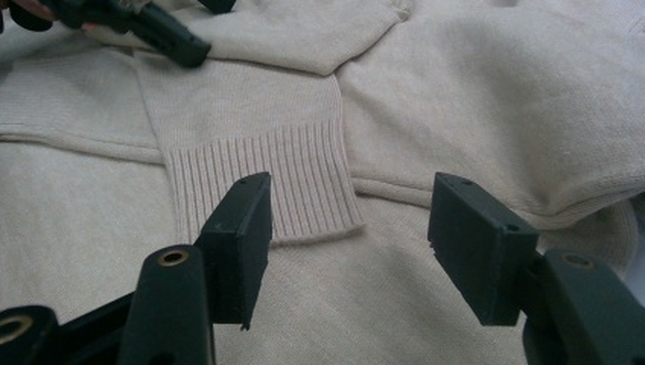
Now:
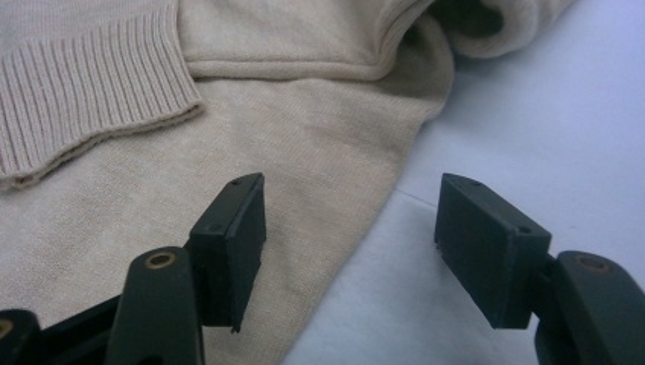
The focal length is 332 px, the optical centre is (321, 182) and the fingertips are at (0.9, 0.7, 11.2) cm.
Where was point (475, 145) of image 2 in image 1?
out of view
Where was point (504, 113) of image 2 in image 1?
out of view
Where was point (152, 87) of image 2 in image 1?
[321, 201]
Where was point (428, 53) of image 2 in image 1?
[605, 218]
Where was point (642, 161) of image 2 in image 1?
out of view
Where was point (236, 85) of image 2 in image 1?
[395, 209]
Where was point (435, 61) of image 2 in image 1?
[615, 226]
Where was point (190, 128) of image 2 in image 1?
[349, 245]
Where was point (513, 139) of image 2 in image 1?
out of view
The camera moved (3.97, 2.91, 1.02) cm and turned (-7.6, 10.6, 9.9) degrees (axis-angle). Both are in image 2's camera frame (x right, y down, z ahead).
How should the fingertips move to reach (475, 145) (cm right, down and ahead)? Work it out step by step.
Same point in image 1: out of view, so can't triangulate
Depth ≈ 12.4 cm
Right of the camera = (x − centre x) × depth ÷ focal length = (475 − 321) × 12.4 ÷ 332 = 5.8 cm
Down from the camera = (y − centre y) × depth ÷ focal length = (145 − 182) × 12.4 ÷ 332 = -1.4 cm
Offset = (right, down, depth) − fingertips = (5.8, -1.4, 12.4) − (0.9, 0.7, 11.2) = (4.9, -2.1, 1.2) cm
Between the fingers? no
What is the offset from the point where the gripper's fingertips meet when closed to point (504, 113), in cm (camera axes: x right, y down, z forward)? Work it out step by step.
Same point in image 1: out of view, so can't triangulate
Depth ≈ 13.0 cm
Right of the camera = (x − centre x) × depth ÷ focal length = (504 − 321) × 13.0 ÷ 332 = 7.2 cm
Down from the camera = (y − centre y) × depth ÷ focal length = (113 − 182) × 13.0 ÷ 332 = -2.7 cm
Offset = (right, down, depth) − fingertips = (7.2, -2.7, 13.0) − (0.9, 0.7, 11.2) = (6.3, -3.4, 1.8) cm
Between the fingers? no
